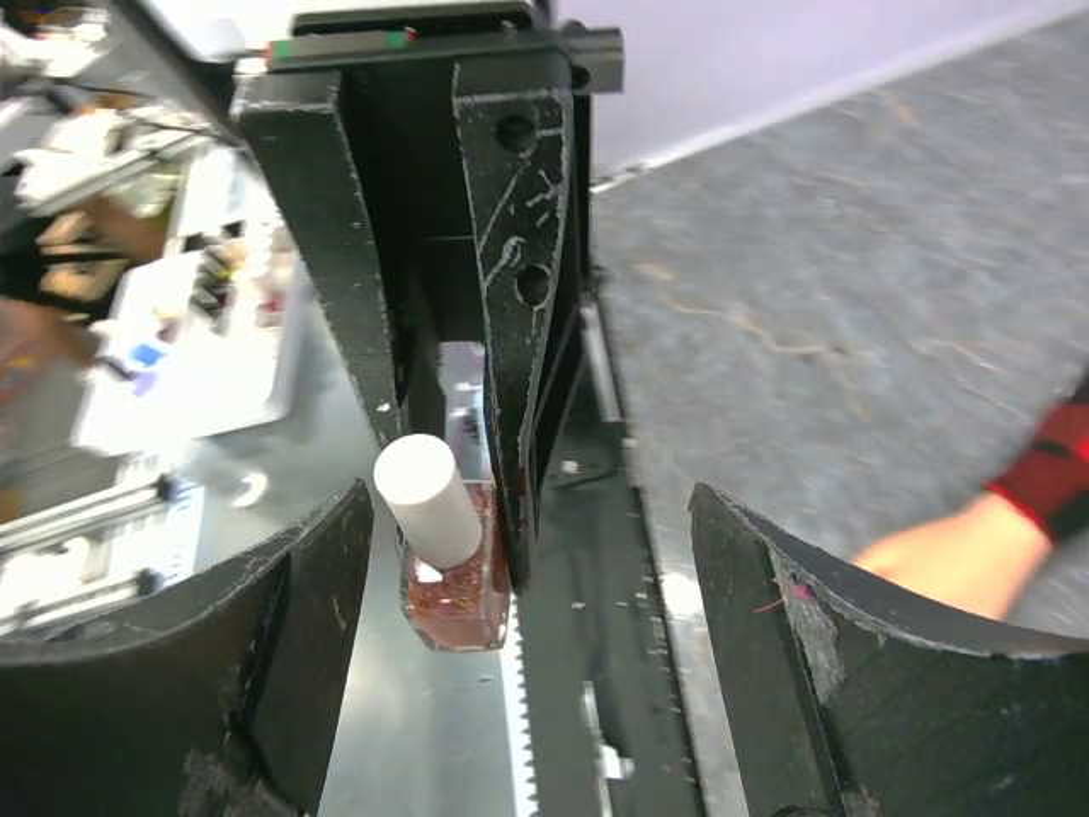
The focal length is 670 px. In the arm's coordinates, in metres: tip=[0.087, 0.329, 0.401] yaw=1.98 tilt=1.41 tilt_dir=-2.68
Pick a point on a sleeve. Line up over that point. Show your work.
Sleeve: pixel (1045, 484)
Spot straight below the gripper: (720, 704)
Gap right in the picture ≈ 0.222 m
Gap up in the picture ≈ 0.109 m
Picture right, in the arm's axes = (cos(yaw), sin(yaw)) = (cos(1.98), sin(1.98)) = (-0.398, 0.917)
Picture up, in the arm's axes = (-sin(yaw), cos(yaw)) = (-0.917, -0.398)
Move = gap right × picture right + gap up × picture up = 0.222 × (-0.398, 0.917) + 0.109 × (-0.917, -0.398) = (-0.188, 0.160) m
New position = tip + move = (0.087, 0.329) + (-0.188, 0.160) = (-0.101, 0.489) m
Distance to move = √((-0.188)² + 0.160²) = 0.247 m
Lined up already (within 0.02 m)? 0.247 ≥ 0.02, so no
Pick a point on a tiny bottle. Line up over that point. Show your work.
Tiny bottle: pixel (455, 586)
Spot straight below the gripper: (720, 704)
Gap right in the picture ≈ -0.019 m
Gap up in the picture ≈ -0.016 m (measured in the arm's xy plane; from this camera angle, the point appears above the landing spot)
Picture right, in the arm's axes = (cos(yaw), sin(yaw)) = (cos(1.98), sin(1.98)) = (-0.398, 0.917)
Picture up, in the arm's axes = (-sin(yaw), cos(yaw)) = (-0.917, -0.398)
Move = gap right × picture right + gap up × picture up = -0.019 × (-0.398, 0.917) + (-0.016) × (-0.917, -0.398) = (0.022, -0.011) m
New position = tip + move = (0.087, 0.329) + (0.022, -0.011) = (0.109, 0.318) m
Distance to move = √(0.022² + (-0.011)²) = 0.025 m
Lined up already (within 0.02 m)? 0.025 ≥ 0.02, so no
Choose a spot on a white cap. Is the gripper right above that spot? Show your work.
White cap: pixel (417, 480)
Spot straight below the gripper: (720, 704)
Gap right in the picture ≈ -0.013 m
Gap up in the picture ≈ -0.004 m
Picture right, in the arm's axes = (cos(yaw), sin(yaw)) = (cos(1.98), sin(1.98)) = (-0.398, 0.917)
Picture up, in the arm's axes = (-sin(yaw), cos(yaw)) = (-0.917, -0.398)
Move = gap right × picture right + gap up × picture up = -0.013 × (-0.398, 0.917) + (-0.004) × (-0.917, -0.398) = (0.009, -0.010) m
New position = tip + move = (0.087, 0.329) + (0.009, -0.010) = (0.096, 0.319) m
Distance to move = √(0.009² + (-0.010)²) = 0.013 m
Lined up (within 0.02 m)? 0.013 < 0.02, so yes
